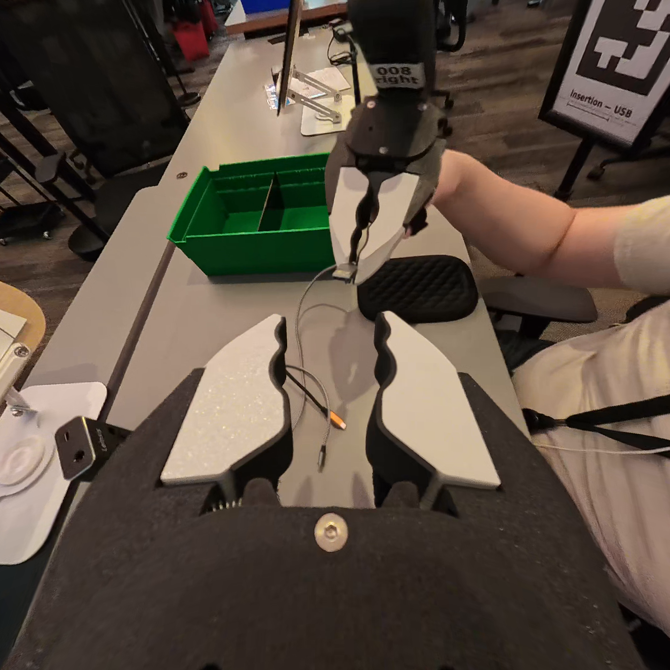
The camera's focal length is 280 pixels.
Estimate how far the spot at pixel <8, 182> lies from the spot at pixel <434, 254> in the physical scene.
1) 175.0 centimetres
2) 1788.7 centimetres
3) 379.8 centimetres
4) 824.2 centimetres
3)
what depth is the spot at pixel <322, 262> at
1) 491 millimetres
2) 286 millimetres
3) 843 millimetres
1)
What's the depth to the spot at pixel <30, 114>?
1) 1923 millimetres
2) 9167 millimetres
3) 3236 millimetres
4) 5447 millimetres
3)
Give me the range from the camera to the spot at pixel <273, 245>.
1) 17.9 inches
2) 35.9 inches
1)
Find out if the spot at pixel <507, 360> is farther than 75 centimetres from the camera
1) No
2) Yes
1)
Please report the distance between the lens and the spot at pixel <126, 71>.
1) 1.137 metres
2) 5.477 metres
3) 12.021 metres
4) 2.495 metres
1)
